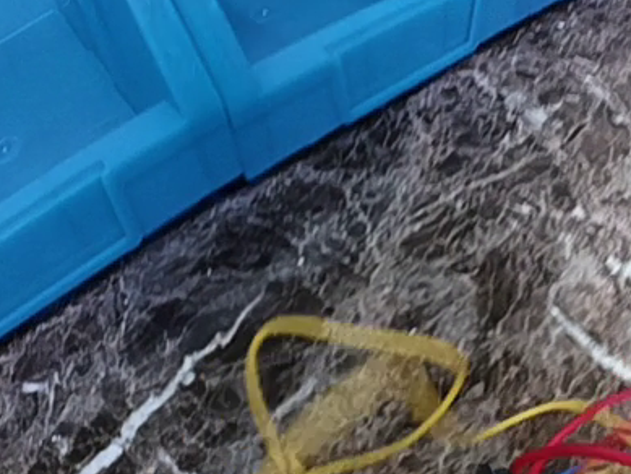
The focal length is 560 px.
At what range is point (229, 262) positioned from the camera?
196 millimetres

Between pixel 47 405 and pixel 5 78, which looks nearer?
pixel 47 405

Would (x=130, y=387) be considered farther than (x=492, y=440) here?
Yes

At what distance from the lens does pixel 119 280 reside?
0.196 meters

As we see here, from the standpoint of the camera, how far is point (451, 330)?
17.2 cm

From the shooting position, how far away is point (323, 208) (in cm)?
20.5

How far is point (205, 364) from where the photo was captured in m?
0.174

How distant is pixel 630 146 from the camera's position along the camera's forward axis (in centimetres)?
20.7

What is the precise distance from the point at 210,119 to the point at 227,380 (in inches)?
3.15

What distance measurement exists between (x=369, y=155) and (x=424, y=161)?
0.022 m

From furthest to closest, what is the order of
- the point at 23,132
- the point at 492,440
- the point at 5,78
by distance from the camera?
the point at 5,78, the point at 23,132, the point at 492,440

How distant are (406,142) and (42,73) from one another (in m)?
0.196

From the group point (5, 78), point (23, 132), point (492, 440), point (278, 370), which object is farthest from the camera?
point (5, 78)

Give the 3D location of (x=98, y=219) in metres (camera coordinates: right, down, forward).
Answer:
(-0.064, -0.005, 0.156)

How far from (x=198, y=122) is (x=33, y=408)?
0.113 m

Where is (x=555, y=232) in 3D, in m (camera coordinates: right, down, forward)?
(0.086, -0.001, 0.188)

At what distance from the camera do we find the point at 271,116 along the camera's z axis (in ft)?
0.560

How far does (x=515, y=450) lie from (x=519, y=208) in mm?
89

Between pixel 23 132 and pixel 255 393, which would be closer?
pixel 255 393

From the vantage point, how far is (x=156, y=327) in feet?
0.600

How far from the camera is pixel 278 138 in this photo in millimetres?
180

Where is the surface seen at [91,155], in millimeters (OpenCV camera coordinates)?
(-64, -23, 148)

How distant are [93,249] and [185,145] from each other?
43 mm
